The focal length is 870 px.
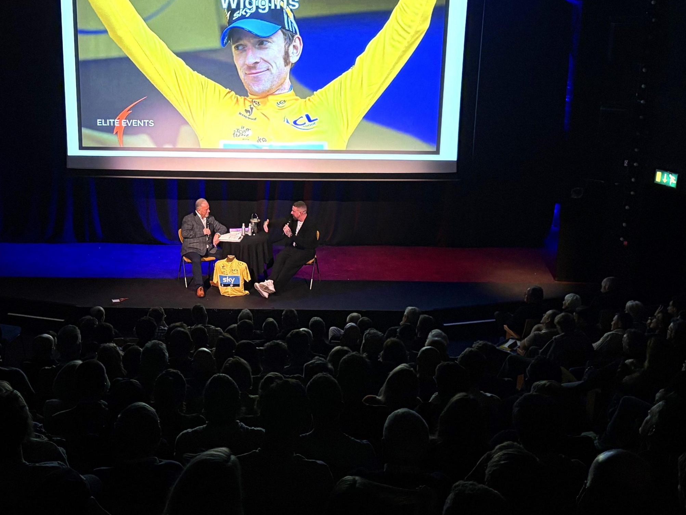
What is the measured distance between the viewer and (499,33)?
1100 centimetres

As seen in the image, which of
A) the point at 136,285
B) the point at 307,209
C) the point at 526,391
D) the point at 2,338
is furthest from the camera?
the point at 307,209

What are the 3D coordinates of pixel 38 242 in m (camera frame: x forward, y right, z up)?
(11.63, -4.16, 0.21)

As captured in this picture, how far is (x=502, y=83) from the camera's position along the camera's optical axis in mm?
11128

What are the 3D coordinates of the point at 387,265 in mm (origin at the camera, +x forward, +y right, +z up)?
(10941, 537, -103)

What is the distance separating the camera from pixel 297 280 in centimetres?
1001

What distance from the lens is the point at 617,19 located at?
32.2 ft

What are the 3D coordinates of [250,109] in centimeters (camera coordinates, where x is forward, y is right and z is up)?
(1016, -108, 172)

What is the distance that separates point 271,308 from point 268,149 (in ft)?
7.34

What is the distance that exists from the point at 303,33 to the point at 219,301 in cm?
325

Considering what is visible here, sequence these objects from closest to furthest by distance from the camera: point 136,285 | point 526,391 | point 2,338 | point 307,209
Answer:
point 526,391 → point 2,338 → point 136,285 → point 307,209

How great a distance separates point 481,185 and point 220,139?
3.73 metres

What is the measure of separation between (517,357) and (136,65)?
254 inches

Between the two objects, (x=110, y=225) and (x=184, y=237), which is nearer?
(x=184, y=237)

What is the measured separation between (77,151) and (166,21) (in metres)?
1.84

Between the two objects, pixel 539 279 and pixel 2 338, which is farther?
pixel 539 279

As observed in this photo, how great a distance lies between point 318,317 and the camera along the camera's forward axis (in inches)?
253

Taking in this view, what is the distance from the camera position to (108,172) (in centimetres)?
1022

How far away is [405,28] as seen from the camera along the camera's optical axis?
10177mm

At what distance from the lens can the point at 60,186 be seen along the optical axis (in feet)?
37.9

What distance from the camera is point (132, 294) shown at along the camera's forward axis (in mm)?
9197

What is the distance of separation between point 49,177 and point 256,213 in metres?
2.80
